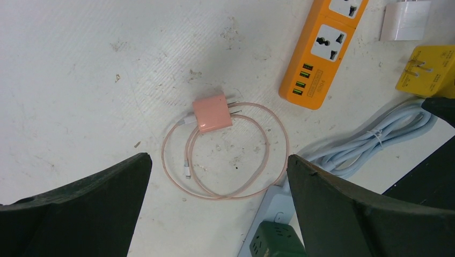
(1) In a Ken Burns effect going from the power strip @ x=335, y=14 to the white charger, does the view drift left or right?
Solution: right
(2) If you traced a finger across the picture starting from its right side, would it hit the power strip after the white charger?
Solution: yes
